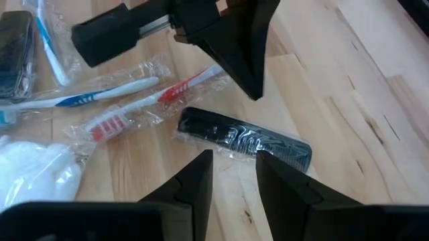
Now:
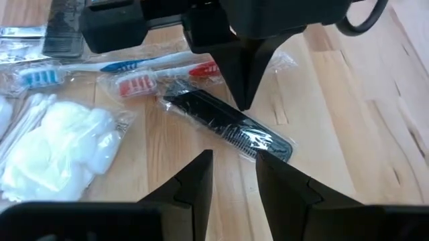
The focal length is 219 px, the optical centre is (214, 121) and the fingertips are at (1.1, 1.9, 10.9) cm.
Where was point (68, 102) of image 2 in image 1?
[21, 142]
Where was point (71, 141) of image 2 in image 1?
[25, 183]
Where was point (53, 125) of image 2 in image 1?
[4, 168]
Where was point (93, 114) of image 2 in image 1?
[49, 150]
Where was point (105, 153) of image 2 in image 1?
[66, 189]
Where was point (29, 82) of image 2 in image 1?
out of view
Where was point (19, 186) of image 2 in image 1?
out of view
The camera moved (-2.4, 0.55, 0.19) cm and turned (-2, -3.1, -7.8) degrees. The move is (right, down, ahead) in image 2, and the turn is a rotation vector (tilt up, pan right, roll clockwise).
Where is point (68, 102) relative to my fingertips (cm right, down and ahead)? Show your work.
Same point in image 1: (21, 142)
Lens distortion: small
With the camera's turn undone = (21, 142) rotated by (2, 3.1, 7.8) degrees = (41, 109)
Shift in x = 41 - 68 = -27 px
Pixels from centre = 41 - 214 = -173 px
Depth = (focal length * move right - pixels from centre * move ahead) / shift = (219 * (-2.4) - (-173) * 0.19) / (-27) = (-525.6 - (-32.87)) / (-27) = -492.73 / (-27) = 18.2 cm
Right of the camera: about -12.3 cm
Down from the camera: about -1.6 cm
From the fingertips = (right, down, depth) - fingertips = (-12.3, -1.6, 18.2) - (1.1, 1.9, 10.9) = (-13.4, -3.5, 7.3) cm
If I closed now, would that point be between the fingertips? no
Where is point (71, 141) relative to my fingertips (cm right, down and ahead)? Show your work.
Same point in image 1: (25, 183)
Lens distortion: small
With the camera's turn undone = (25, 183) rotated by (2, 3.1, 7.8) degrees = (40, 148)
Shift in x = 40 - 71 = -31 px
Pixels from centre = 40 - 214 = -174 px
Depth = (focal length * move right - pixels from centre * move ahead) / shift = (219 * (-2.4) - (-174) * 0.19) / (-31) = (-525.6 - (-33.06)) / (-31) = -492.54 / (-31) = 15.9 cm
Right of the camera = (x - centre x) * depth / focal length = (71 - 214) * 15.9 / 219 = -10.4 cm
Down from the camera = (y - centre y) * depth / focal length = (141 - 121) * 15.9 / 219 = 1.5 cm
From the fingertips = (right, down, depth) - fingertips = (-10.4, 1.5, 15.9) - (1.1, 1.9, 10.9) = (-11.5, -0.4, 5.0) cm
If I closed now, would that point be between the fingertips? no
